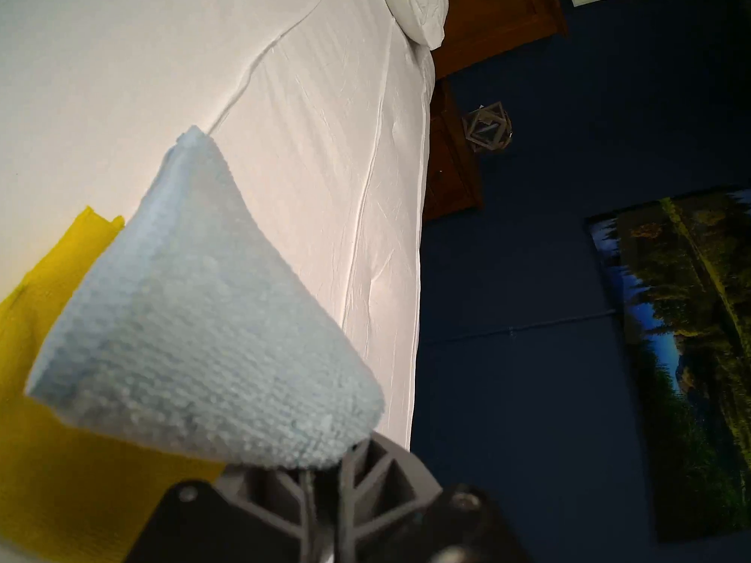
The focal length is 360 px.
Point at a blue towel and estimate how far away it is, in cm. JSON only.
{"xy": [203, 329], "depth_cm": 7.7}
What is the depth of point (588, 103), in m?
1.472
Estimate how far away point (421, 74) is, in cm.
105.7
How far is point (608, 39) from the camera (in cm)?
126.1
